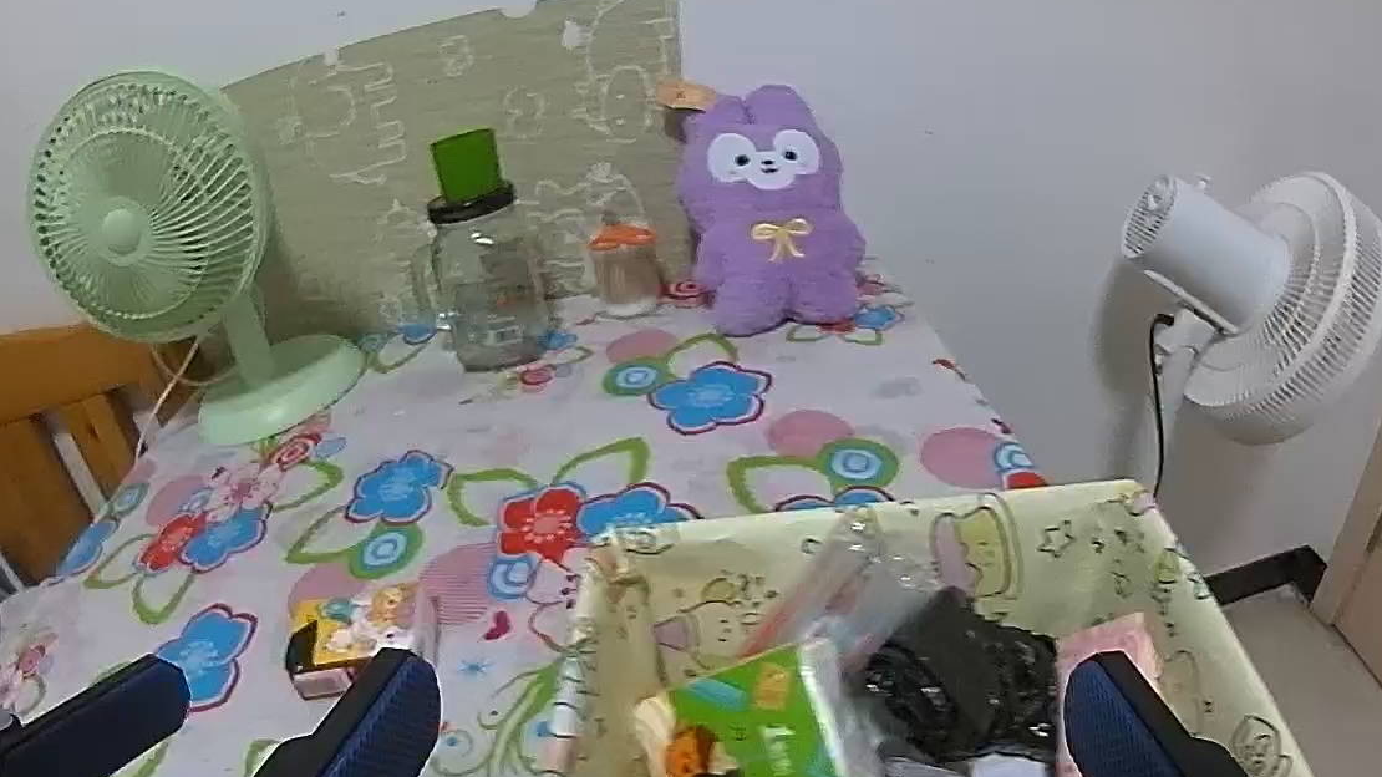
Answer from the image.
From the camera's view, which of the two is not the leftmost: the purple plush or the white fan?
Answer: the white fan
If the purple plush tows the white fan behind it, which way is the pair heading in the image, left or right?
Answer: left
